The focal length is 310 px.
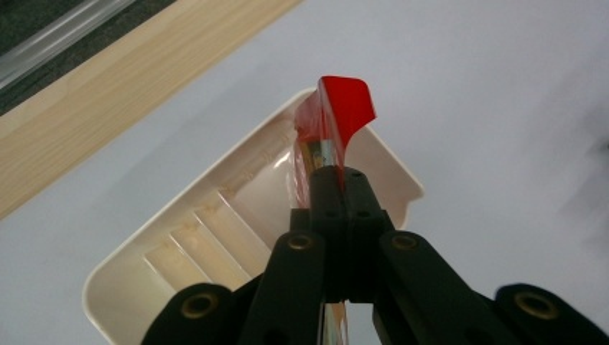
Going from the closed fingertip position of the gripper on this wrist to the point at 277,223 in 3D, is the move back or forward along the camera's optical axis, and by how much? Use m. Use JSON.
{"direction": "forward", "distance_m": 0.193}

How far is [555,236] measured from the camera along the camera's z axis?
33.6cm

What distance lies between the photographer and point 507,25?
13.99 inches

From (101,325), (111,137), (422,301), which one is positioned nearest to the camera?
(422,301)

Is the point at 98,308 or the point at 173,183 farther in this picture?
the point at 173,183

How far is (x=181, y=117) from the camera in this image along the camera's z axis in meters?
0.316

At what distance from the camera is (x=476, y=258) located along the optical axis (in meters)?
0.326

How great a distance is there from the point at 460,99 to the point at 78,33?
44.92 inches

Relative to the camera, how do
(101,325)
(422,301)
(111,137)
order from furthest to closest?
(111,137) → (101,325) → (422,301)

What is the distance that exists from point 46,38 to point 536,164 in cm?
129.0

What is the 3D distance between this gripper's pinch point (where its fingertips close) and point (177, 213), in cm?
16.6

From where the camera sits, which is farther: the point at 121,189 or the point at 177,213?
the point at 121,189

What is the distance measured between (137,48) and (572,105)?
49.5 centimetres

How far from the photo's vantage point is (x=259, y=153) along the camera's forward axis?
291 millimetres

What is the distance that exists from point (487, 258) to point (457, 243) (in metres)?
0.037

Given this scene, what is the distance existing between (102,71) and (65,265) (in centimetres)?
20.3

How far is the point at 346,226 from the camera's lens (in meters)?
0.081

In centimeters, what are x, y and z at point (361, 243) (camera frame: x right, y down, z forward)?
(1.5, 1.9, 8.0)

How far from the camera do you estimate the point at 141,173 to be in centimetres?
30.7

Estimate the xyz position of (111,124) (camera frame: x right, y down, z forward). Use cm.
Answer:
(-20.4, -5.1, 32.8)

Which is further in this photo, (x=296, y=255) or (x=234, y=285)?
(x=234, y=285)

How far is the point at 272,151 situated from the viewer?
304 mm

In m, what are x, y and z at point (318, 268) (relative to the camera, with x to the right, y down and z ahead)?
(0.003, 0.020, 0.063)

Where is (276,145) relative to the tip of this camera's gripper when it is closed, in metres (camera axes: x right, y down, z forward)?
(-0.036, -0.032, 0.190)

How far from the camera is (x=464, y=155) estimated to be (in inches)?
13.20

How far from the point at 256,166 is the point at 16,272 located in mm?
244

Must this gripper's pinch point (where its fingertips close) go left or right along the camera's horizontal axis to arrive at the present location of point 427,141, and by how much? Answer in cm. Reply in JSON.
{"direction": "right", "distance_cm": 12.3}
